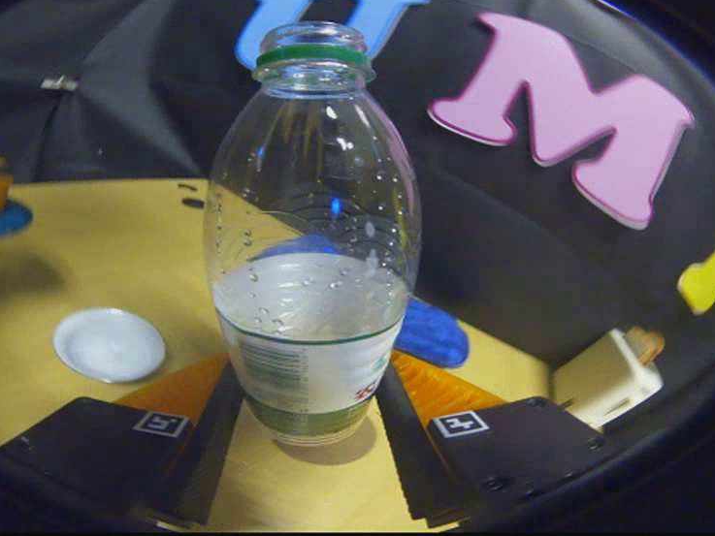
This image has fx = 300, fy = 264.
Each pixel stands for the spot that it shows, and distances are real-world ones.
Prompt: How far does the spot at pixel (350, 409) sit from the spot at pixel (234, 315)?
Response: It's about 0.068m.

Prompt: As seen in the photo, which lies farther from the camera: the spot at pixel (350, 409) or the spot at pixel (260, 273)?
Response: The spot at pixel (350, 409) is further away.

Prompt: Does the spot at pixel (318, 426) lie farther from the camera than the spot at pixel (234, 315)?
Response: yes

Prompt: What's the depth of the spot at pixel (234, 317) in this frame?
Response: About 0.084m.

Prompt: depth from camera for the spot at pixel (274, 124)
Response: Depth: 0.068m.

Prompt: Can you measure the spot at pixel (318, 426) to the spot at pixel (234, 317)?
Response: Somewhere around 0.071m.

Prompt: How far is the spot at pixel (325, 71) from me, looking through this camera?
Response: 0.065m.

